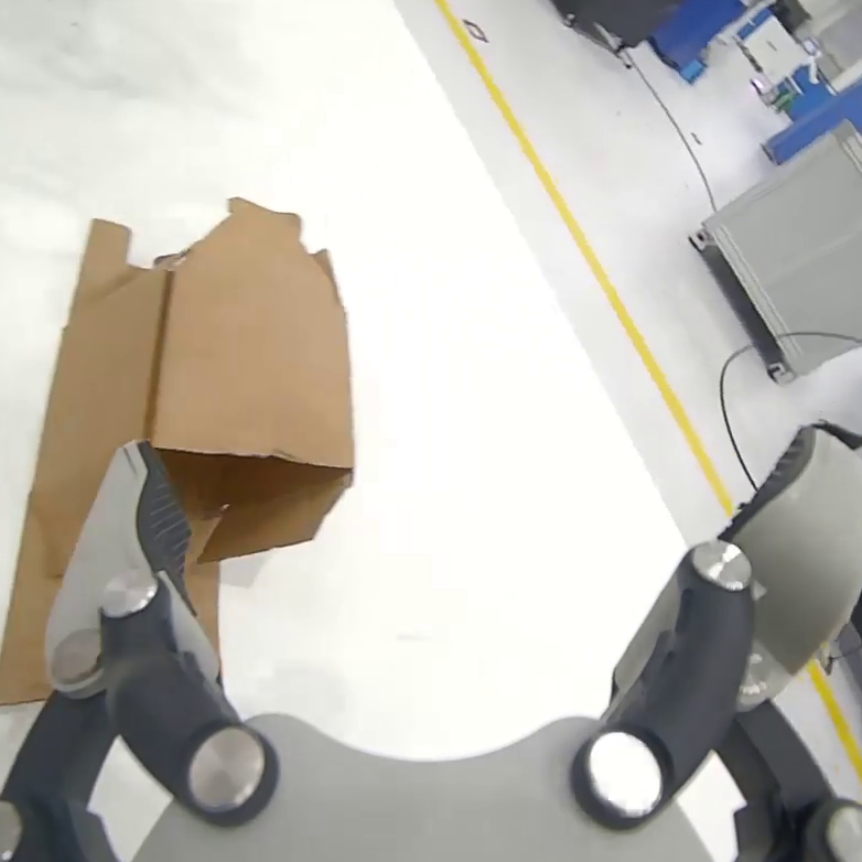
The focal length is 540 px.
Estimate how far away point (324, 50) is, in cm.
45.8
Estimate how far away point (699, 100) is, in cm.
528.0
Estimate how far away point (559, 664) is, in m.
0.35
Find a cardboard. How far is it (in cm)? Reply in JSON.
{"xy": [215, 355], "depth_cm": 21.5}
